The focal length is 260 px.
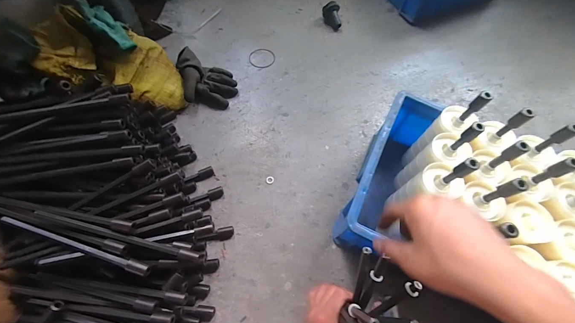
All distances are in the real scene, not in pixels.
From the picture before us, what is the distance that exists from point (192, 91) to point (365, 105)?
0.429 meters

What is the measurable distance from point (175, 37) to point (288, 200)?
1.874 feet

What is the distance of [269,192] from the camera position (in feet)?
1.817

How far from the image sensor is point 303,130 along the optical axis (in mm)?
621

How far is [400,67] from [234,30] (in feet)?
1.631

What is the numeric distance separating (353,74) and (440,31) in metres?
0.357

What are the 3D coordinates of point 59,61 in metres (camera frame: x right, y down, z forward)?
(-0.467, -0.205, 0.531)

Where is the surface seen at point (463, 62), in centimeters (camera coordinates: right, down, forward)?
(51.2, -28.9, 74.6)

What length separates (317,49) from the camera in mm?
748

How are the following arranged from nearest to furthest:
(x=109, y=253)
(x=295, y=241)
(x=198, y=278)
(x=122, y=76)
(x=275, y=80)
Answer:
1. (x=109, y=253)
2. (x=198, y=278)
3. (x=295, y=241)
4. (x=122, y=76)
5. (x=275, y=80)

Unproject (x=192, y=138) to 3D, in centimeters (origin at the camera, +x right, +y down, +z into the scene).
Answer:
(-22.5, -5.5, 61.1)

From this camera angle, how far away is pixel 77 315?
38.5 centimetres

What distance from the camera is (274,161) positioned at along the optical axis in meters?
0.584

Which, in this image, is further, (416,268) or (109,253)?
(109,253)

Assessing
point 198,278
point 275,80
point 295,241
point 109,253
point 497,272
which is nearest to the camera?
point 497,272

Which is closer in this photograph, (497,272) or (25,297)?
(497,272)

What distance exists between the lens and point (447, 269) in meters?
0.207

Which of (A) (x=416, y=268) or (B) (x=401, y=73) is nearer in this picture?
(A) (x=416, y=268)

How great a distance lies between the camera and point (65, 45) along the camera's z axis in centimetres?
54.2

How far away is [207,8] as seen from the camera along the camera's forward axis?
81.3cm

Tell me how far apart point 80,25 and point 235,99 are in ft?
1.120

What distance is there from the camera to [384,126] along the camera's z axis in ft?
1.529

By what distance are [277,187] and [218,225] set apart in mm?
143
